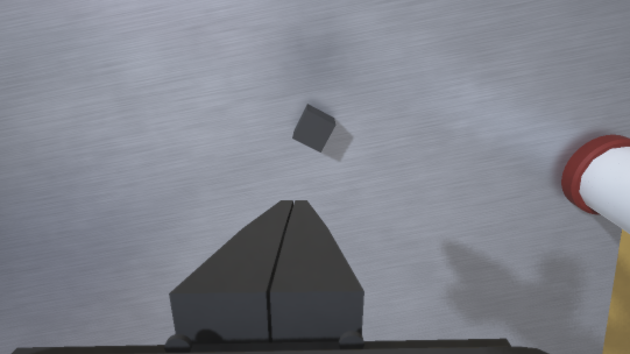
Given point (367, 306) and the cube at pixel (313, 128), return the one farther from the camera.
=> point (367, 306)
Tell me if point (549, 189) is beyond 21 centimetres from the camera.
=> yes
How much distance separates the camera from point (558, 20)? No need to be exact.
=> 33 centimetres
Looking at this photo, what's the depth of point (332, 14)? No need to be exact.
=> 33 centimetres
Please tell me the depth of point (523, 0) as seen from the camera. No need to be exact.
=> 32 centimetres
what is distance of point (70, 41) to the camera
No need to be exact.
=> 34 centimetres
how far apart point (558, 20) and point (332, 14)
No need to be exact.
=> 22 centimetres
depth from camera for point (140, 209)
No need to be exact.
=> 41 centimetres
